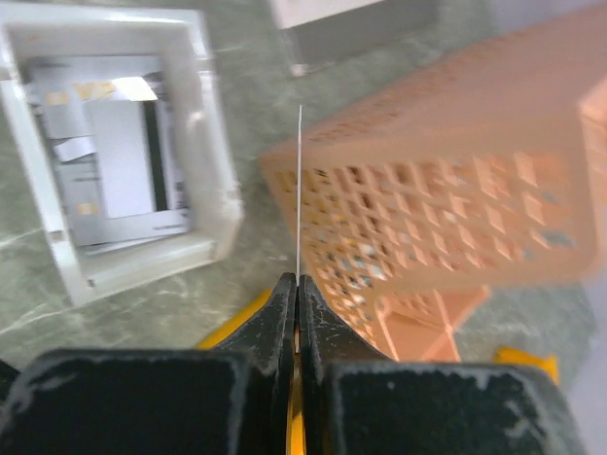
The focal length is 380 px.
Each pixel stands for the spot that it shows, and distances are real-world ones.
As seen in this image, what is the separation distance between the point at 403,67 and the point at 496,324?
1.498 ft

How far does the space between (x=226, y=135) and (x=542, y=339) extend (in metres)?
0.75

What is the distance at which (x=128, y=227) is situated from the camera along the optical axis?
0.30 metres

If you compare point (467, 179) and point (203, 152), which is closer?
point (467, 179)

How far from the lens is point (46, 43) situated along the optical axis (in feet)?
0.79

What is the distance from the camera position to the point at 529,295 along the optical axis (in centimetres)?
70.6

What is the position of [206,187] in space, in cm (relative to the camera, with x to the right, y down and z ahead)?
(-7.5, -3.1, 29.5)

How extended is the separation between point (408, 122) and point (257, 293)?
0.22 m

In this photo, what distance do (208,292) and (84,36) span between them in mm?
220

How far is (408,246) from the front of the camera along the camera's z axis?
0.864 ft

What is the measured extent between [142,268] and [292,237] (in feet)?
0.53

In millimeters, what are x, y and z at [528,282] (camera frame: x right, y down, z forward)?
(121, 30, 204)

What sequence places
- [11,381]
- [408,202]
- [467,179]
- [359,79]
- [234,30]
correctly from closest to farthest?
1. [467,179]
2. [408,202]
3. [11,381]
4. [234,30]
5. [359,79]

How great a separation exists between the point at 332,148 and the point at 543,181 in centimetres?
13.9

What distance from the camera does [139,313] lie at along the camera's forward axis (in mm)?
318

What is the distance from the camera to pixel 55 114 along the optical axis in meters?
0.27

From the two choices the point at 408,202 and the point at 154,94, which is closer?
the point at 408,202

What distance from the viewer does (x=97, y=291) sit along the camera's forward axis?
0.871 feet

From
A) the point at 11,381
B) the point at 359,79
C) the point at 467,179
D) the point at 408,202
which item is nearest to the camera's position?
the point at 467,179

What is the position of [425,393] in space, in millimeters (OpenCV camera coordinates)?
(12, 17, 38)

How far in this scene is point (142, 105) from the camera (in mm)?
299

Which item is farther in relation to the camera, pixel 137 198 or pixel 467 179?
pixel 137 198

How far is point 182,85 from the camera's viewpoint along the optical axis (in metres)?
0.29
